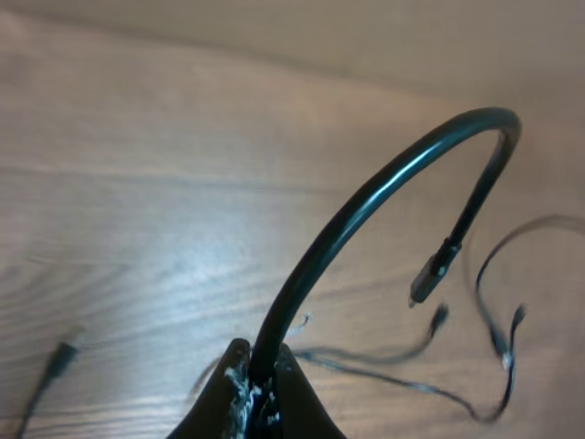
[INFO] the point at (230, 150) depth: 43.6 cm.
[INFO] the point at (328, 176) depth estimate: 48.1 cm.
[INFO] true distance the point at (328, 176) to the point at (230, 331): 21.4 cm.
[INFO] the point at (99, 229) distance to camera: 36.1 cm.
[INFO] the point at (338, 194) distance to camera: 48.1 cm.
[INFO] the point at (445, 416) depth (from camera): 47.0 cm.
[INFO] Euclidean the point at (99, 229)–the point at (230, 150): 16.1 cm.
